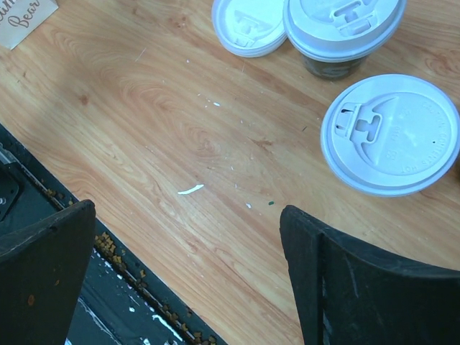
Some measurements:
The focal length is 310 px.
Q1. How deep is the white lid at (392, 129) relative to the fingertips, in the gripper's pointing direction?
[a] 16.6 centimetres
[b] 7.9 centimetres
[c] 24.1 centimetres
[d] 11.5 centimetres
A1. [b] 7.9 centimetres

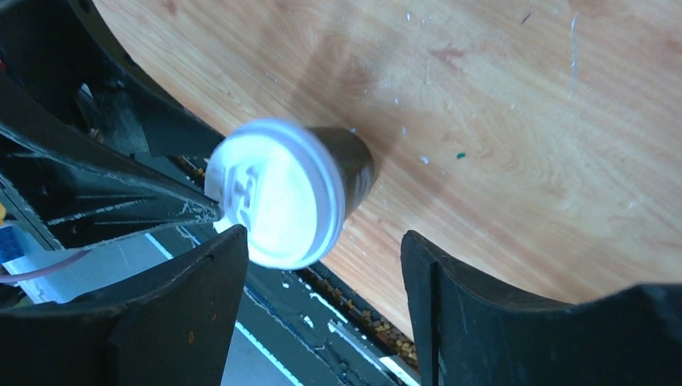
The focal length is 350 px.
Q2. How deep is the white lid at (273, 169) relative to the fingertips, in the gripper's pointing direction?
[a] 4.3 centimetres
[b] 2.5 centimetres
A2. [a] 4.3 centimetres

